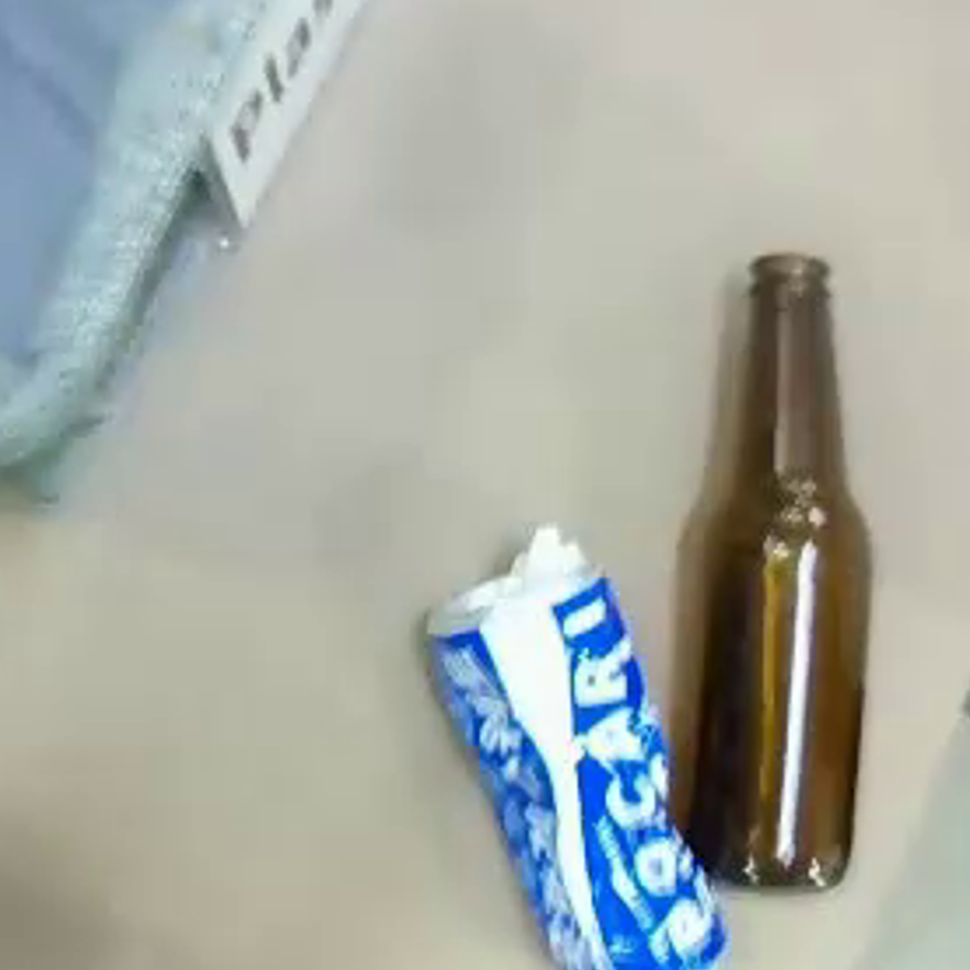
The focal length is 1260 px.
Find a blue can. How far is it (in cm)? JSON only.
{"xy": [541, 677], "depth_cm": 32.8}
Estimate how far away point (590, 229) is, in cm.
36.8
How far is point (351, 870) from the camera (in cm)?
37.1
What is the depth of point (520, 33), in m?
0.358
